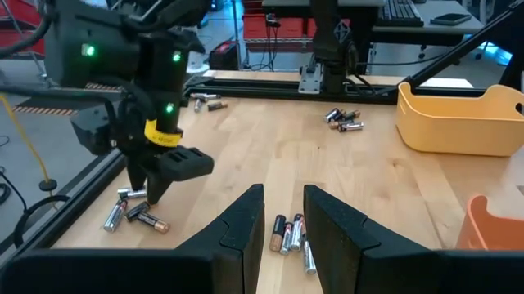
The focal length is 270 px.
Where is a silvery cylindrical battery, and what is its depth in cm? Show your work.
Location: (117, 212)
Endpoints: (108, 231), (123, 200)
Size in pixels = sqrt((123 - 108)^2 + (231 - 200)^2) = 34 px
Real size: about 4.9 cm
Distance from the camera = focal length * real size / size in pixels = 270 * 4.9 / 34 = 38.9 cm
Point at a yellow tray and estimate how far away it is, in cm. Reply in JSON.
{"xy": [448, 125], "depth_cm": 42.4}
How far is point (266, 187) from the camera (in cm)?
41.8
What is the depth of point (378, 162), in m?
0.456
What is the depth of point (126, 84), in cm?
27.1
